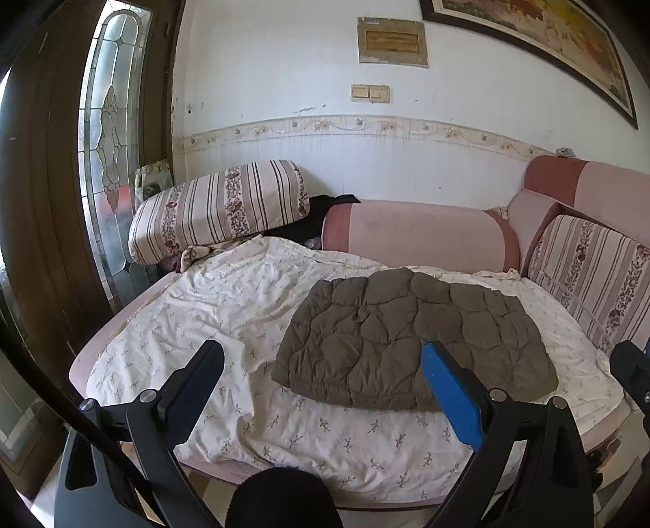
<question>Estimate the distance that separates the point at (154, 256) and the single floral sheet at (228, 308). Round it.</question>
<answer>It comes to 52cm.</answer>
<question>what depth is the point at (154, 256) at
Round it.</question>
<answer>It's 85cm away.</answer>
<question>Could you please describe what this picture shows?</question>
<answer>A black gripper reaches towards a folded, quilted grey-brown item lying on a pale floral sheet, with pink and striped cushions around it, a framed painting on the wall and a dark door with decorative glass on the left.</answer>
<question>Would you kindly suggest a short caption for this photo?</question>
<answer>Robot gripper facing a cushioned sofa corner</answer>
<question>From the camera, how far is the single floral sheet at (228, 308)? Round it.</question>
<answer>Depth: 62cm.</answer>
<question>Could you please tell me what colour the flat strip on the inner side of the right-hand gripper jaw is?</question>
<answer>Bright blue</answer>
